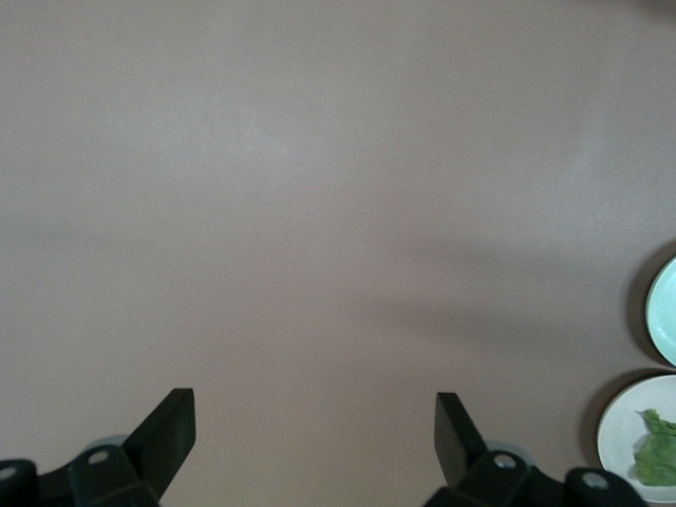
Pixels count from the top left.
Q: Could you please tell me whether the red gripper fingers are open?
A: They're black, and they're apart.
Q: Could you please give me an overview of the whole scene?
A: The view looks down on a mostly bare, greyish-beige surface, with two gripper fingers reaching in from the bottom. At the right edge, a pale blue-green round dish is partly cut off, and below it a white dish holds a piece of leafy green food.
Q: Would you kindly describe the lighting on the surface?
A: The lighting is soft and rather dim, with a faint bright patch towards the upper left and gentle shadows.
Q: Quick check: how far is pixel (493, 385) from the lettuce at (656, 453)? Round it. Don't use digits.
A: ten inches
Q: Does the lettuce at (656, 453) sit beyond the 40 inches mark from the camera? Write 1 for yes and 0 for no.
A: 0
